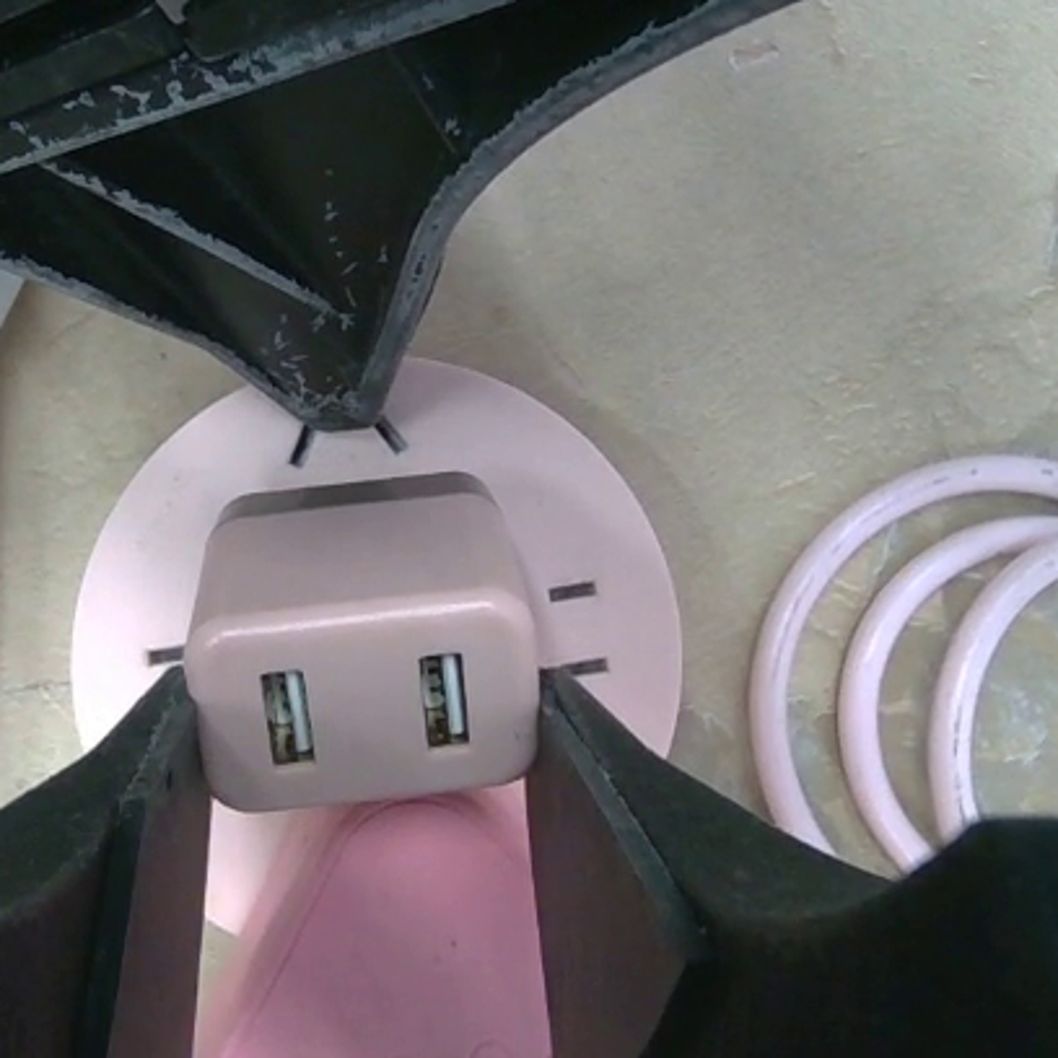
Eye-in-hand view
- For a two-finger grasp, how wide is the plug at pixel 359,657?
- 1.5 inches.
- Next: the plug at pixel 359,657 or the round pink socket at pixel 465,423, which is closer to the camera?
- The plug.
